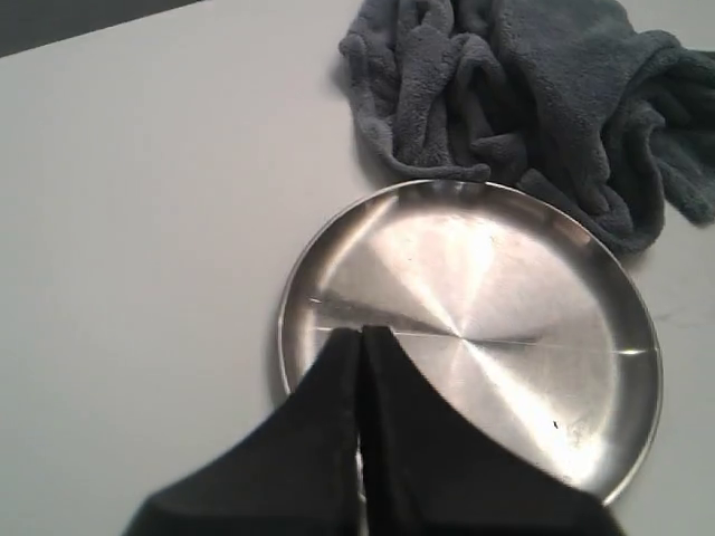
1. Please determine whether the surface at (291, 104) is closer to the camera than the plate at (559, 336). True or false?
False.
